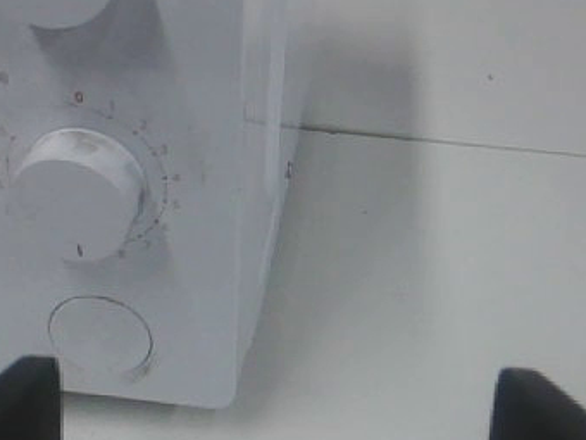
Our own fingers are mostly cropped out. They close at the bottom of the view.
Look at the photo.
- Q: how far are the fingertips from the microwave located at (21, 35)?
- 156 millimeters
